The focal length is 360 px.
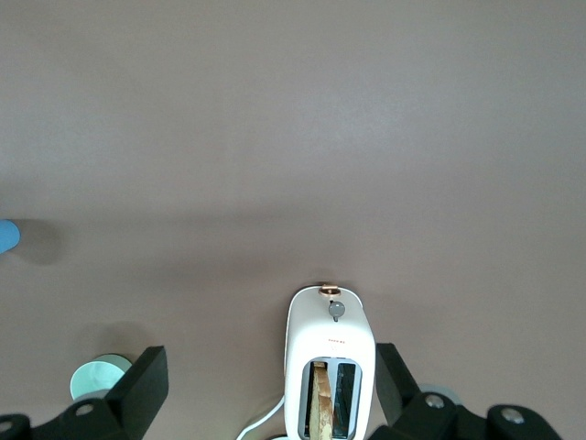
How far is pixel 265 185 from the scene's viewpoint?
0.64m

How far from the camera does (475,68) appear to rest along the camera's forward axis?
595 millimetres

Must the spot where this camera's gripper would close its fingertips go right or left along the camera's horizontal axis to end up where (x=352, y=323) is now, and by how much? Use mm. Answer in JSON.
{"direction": "right", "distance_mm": 97}

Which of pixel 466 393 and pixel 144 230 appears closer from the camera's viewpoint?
pixel 144 230

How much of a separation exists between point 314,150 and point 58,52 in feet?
1.55

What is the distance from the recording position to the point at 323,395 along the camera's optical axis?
0.49 m

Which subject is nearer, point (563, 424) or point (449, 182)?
point (449, 182)

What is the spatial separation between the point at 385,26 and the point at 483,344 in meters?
0.61

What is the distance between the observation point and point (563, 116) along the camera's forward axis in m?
0.61

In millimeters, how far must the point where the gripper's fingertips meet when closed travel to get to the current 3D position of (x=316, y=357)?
379

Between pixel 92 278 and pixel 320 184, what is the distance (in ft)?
1.54

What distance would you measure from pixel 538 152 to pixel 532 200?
84mm

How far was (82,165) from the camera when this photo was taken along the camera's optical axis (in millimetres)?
636

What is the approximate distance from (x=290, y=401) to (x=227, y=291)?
0.23 metres

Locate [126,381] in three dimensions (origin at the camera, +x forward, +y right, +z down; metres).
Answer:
(0.118, -0.057, 0.054)

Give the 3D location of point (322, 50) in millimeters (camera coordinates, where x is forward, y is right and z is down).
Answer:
(595, 46, -287)

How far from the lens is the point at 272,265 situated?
66.3cm

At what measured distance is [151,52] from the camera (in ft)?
1.97

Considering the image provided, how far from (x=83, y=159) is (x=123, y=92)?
5.54 inches

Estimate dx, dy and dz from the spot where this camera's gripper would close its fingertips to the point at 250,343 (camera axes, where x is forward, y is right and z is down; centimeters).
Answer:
(52.9, -7.7, 17.9)

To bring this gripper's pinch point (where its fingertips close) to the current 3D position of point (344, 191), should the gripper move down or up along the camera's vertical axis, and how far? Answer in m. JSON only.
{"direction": "up", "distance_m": 0.114}

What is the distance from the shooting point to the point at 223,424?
0.73 m

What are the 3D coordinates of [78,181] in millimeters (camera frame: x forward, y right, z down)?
(642, -396, -72)

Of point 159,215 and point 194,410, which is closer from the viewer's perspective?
point 159,215

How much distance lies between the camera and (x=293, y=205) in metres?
0.64
